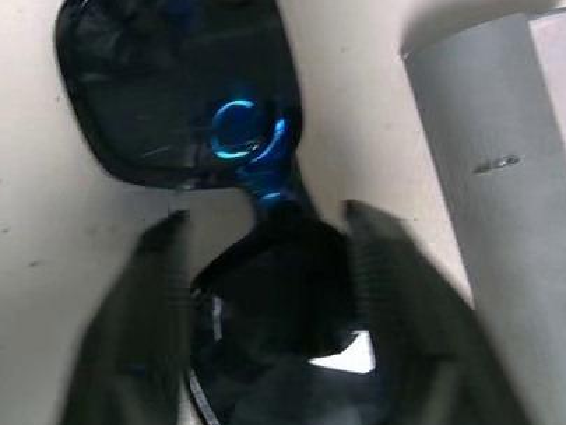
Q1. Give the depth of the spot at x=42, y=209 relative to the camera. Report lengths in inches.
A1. Approximately 5.5 in.

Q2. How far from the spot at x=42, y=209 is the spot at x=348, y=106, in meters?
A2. Approximately 0.091 m.

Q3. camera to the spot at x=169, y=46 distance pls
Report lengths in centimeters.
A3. Approximately 12.3 cm.

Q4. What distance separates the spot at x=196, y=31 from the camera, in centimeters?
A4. Approximately 12.3 cm.

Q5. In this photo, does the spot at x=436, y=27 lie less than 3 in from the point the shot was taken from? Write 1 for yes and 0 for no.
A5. 0

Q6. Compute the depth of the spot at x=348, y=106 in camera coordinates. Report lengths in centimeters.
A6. Approximately 16.3 cm.

